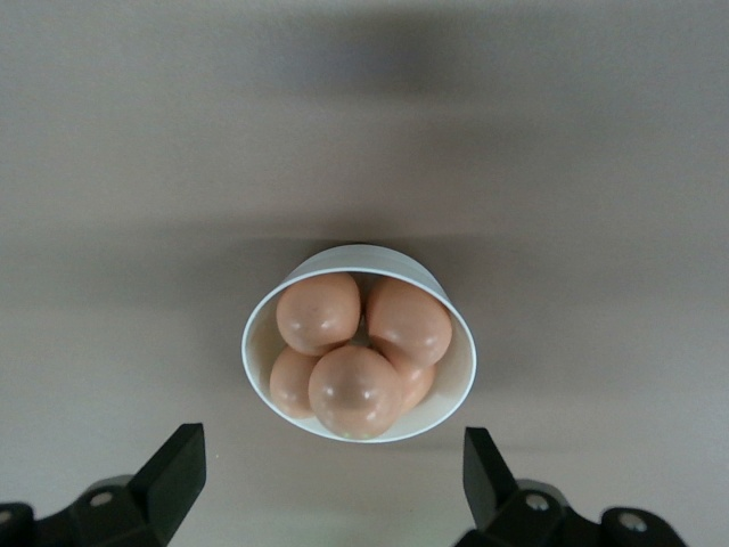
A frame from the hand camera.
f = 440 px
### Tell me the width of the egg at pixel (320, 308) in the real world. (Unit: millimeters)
41 mm

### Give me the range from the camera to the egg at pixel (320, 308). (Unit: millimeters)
205 mm

